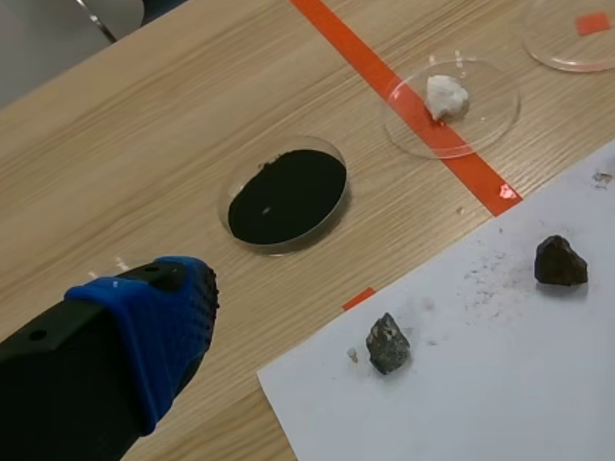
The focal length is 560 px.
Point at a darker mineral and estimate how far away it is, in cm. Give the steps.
Position in the image: (557, 265)
Edge pixels: (535, 260), (584, 260)
Size in the image = 584 - 535 = 49 px
Real size ≈ 2.4 cm
Distance from the camera = focal length * real size / size in the image = 560 * 2.4 / 49 = 27.4 cm
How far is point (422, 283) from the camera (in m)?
0.31
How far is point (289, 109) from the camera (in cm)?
40.9
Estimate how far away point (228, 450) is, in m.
0.29
